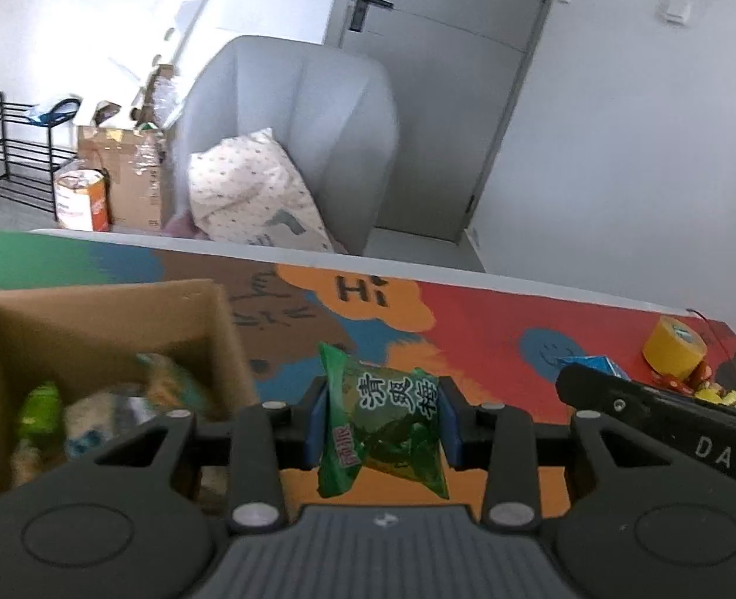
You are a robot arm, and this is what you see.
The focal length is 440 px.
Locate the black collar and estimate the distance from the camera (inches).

I don't see a black collar.

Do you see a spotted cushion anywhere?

Yes.

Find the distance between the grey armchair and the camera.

36.2 in.

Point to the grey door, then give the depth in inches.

[447, 83], 66.0 in

